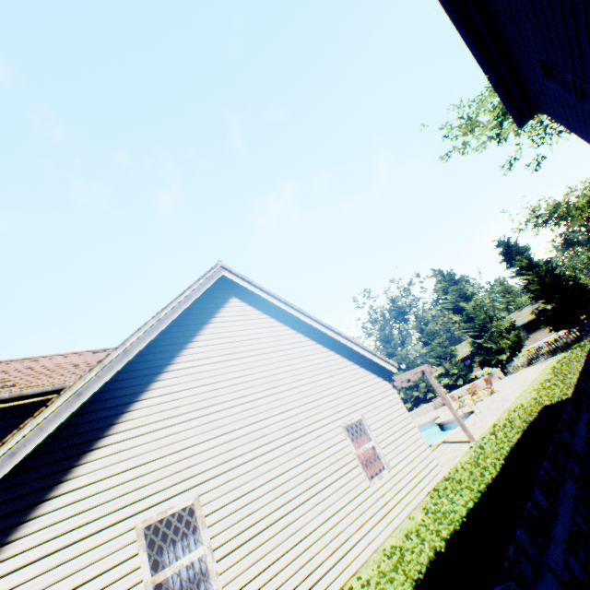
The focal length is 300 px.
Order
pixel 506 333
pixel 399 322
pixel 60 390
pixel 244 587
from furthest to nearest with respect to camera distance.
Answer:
pixel 399 322 > pixel 506 333 > pixel 60 390 > pixel 244 587

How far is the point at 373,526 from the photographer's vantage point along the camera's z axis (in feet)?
22.0

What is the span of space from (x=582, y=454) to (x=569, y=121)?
22.2 ft

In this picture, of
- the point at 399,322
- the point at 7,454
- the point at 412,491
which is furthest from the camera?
the point at 399,322

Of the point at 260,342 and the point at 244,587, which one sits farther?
the point at 260,342

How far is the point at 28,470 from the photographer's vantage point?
14.2 feet

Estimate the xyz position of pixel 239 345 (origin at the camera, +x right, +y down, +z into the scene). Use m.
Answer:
(-1.47, 1.33, 7.78)

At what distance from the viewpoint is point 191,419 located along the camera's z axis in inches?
236

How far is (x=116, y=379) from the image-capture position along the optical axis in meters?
5.71

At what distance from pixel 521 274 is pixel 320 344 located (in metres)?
31.2

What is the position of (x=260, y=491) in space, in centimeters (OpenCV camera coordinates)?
(-69, 391, 586)

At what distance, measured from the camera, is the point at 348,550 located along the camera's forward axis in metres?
6.09

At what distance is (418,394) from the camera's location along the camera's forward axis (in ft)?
117

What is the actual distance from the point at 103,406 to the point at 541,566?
6114mm

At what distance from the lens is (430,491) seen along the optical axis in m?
8.21

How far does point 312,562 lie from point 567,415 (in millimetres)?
5084

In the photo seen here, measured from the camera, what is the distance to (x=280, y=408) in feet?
23.9

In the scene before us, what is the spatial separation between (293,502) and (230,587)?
67.6 inches

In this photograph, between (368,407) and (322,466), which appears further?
(368,407)

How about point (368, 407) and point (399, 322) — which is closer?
point (368, 407)

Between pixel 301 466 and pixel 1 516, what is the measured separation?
4.99 meters

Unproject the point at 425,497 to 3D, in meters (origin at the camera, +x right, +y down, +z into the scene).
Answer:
(3.54, 5.50, 8.02)

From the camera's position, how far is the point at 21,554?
3842mm
